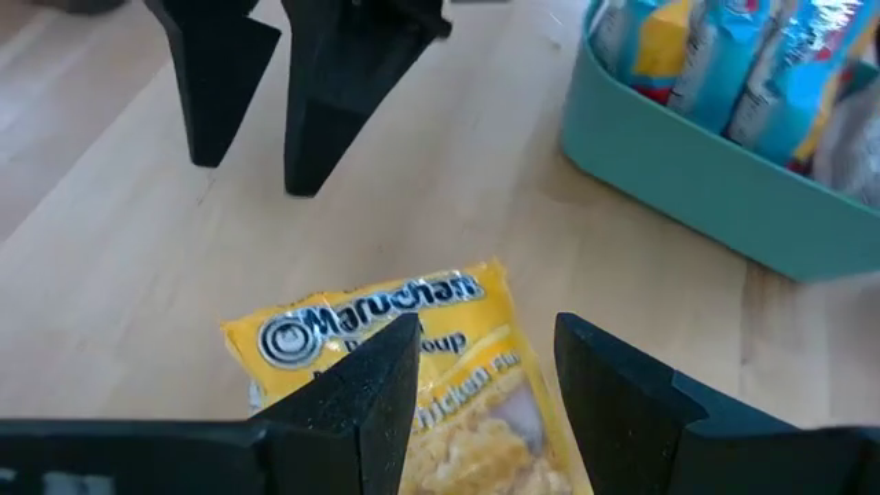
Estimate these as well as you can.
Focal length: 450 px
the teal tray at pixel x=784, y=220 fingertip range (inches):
7
